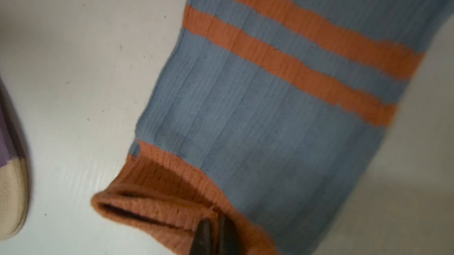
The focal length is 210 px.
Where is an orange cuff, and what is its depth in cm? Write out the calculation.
Pixel: (154, 190)
Opposite edges: (177, 254), (215, 184)
Span in the image = sqrt((215 - 177)**2 + (254 - 184)**2) = 80 px
Real span ~ 3.6 cm
Depth = focal length * real span / span in the image = 210 * 3.6 / 80 = 9.4 cm
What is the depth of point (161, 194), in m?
0.100
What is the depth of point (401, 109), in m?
0.080
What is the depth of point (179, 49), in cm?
10.5
